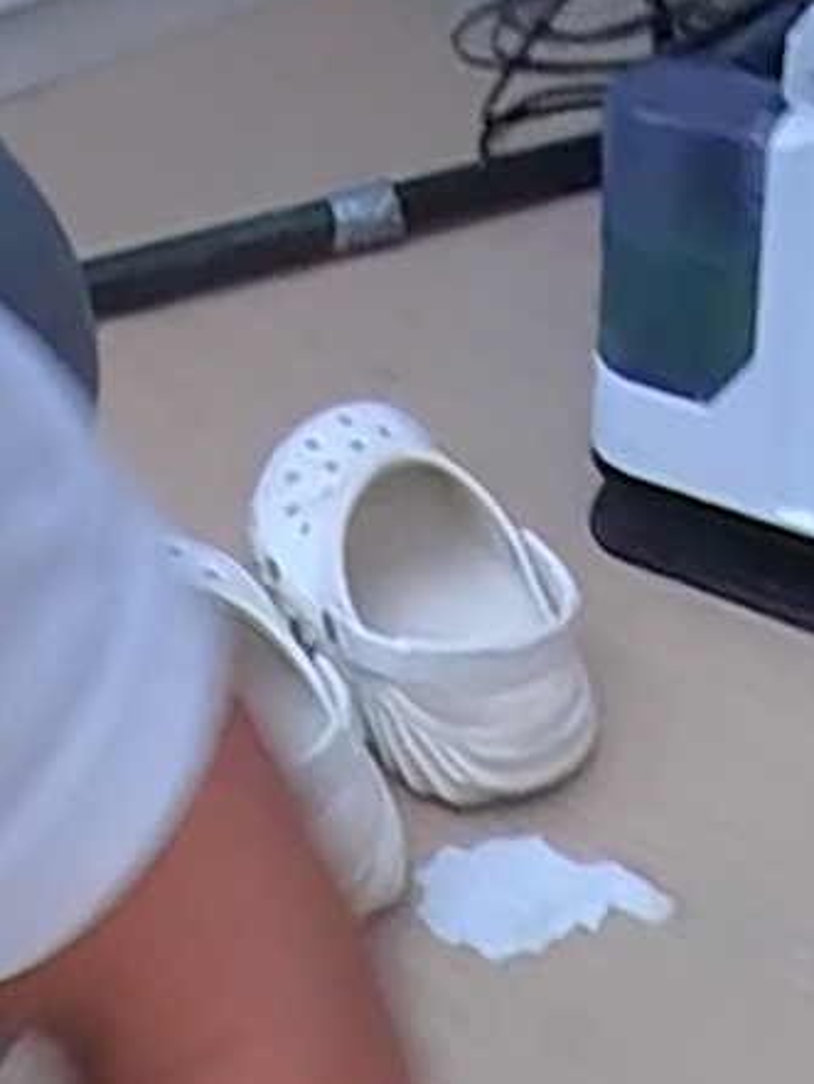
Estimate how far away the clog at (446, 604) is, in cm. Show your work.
Edges: (308, 417), (553, 788)
Physical span ≈ 19.0 cm
Apparent span = sqrt((553 - 308)^2 + (788 - 417)^2) = 445 px
Focal length ≈ 1680 px
Distance from the camera = focal length * physical span / apparent span = 1680 * 19.0 / 445 = 71.7 cm
